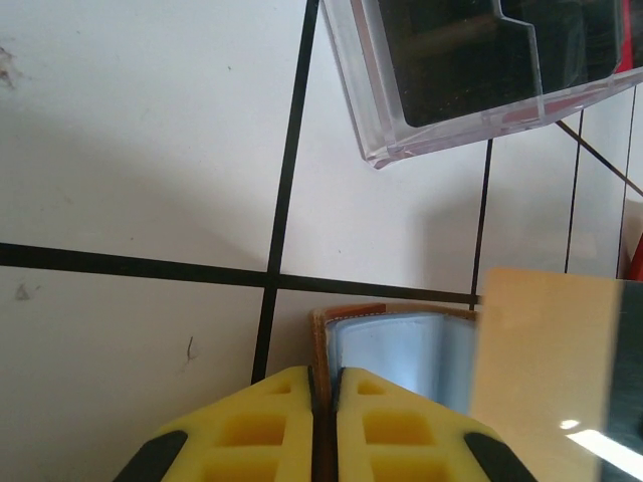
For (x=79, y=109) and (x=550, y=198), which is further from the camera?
(x=550, y=198)

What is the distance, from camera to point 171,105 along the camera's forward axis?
3.37 inches

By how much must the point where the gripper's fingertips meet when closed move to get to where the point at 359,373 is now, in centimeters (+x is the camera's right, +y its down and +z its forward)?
(0.7, -0.6, -0.7)

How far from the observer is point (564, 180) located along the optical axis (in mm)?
222

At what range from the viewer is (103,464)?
0.264 ft

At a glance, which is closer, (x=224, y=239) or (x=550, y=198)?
(x=224, y=239)

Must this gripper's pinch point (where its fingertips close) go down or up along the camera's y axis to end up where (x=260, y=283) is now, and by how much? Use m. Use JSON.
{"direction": "up", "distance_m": 0.024}

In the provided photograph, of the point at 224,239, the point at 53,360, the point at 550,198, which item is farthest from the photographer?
the point at 550,198

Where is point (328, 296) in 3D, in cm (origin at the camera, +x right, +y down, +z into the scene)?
(0.2, 1.6, 11.6)

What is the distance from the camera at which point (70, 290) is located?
0.247 ft

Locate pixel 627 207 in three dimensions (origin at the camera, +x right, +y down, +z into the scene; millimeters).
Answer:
(235, -28, 301)

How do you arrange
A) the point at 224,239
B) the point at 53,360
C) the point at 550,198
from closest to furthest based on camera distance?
the point at 53,360, the point at 224,239, the point at 550,198

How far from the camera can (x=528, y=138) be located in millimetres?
193

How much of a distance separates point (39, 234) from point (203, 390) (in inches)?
1.90

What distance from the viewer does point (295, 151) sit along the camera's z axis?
10.7cm

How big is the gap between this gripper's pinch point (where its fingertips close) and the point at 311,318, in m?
0.02

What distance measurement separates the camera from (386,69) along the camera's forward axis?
0.388 feet

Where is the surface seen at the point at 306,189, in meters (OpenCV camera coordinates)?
(-0.003, -0.015, 0.110)

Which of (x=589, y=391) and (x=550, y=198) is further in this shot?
(x=550, y=198)

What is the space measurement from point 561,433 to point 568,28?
10.7 centimetres

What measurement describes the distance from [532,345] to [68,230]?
120 millimetres

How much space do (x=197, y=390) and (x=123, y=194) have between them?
0.05 m

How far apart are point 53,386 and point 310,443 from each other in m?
0.05

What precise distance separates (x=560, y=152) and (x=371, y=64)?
0.15 metres

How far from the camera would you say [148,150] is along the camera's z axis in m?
0.08

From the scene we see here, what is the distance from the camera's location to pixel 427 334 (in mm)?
132

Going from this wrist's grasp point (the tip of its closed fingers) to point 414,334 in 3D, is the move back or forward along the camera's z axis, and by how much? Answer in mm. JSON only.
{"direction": "forward", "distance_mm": 34}
